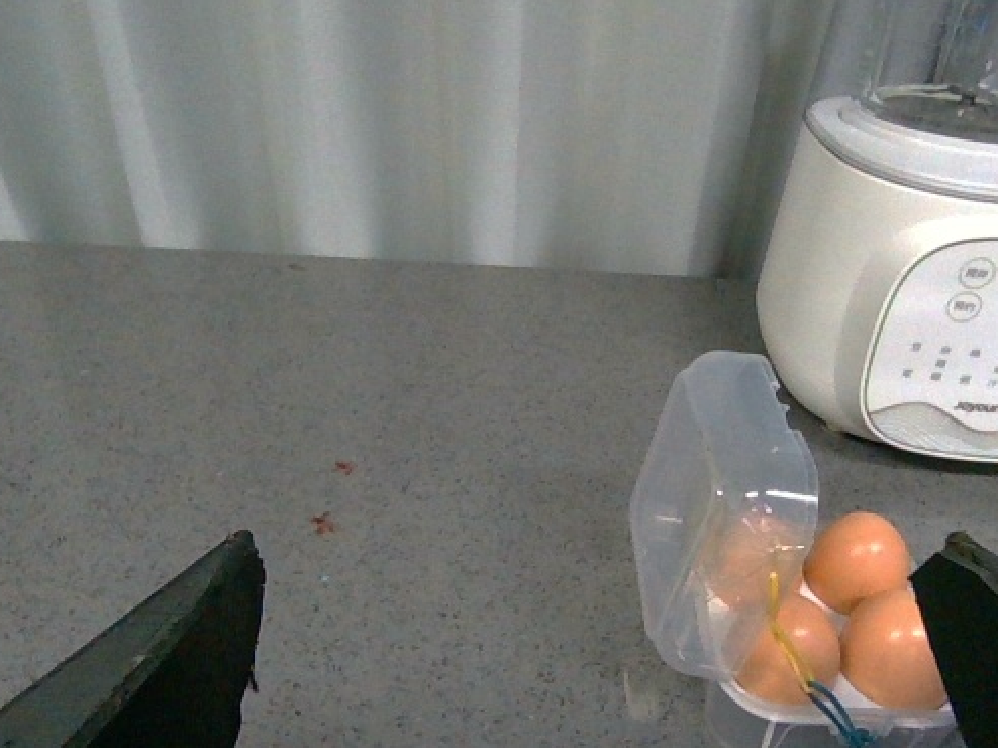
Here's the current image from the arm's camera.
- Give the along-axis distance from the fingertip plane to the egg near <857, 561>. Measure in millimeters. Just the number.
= 176
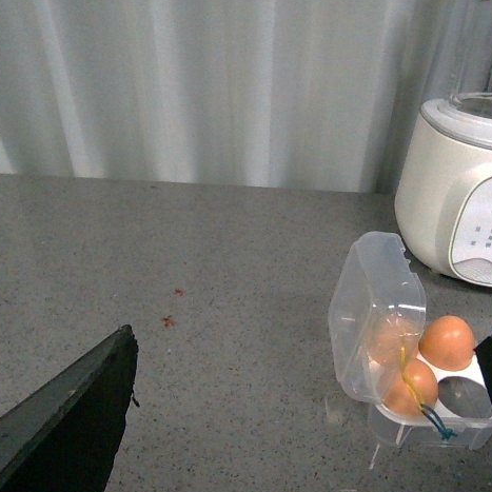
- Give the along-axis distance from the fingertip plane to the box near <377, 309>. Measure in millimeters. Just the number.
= 127
